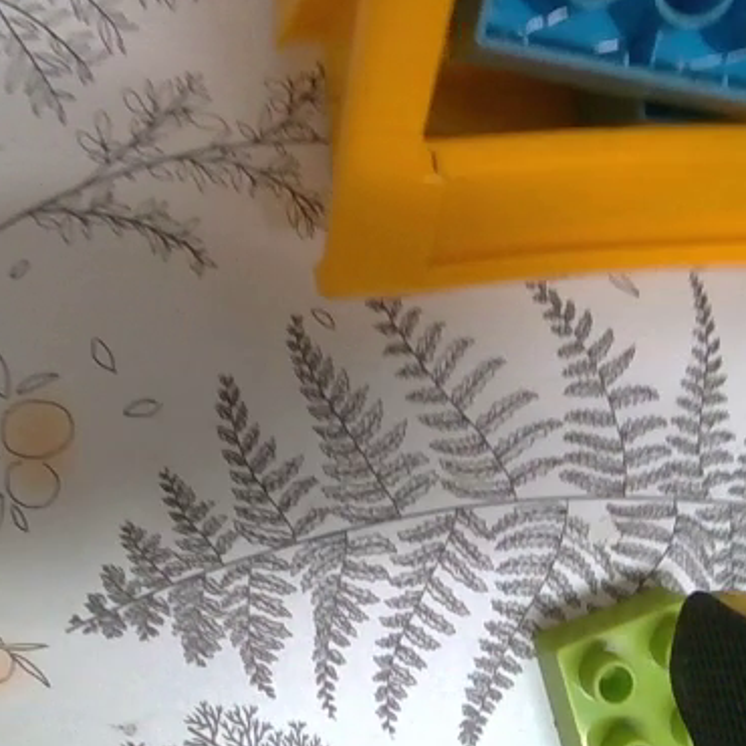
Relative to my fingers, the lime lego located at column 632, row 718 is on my right.
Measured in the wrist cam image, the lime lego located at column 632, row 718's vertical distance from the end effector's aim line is 2.4 inches down.
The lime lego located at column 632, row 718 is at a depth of 6.0 inches.
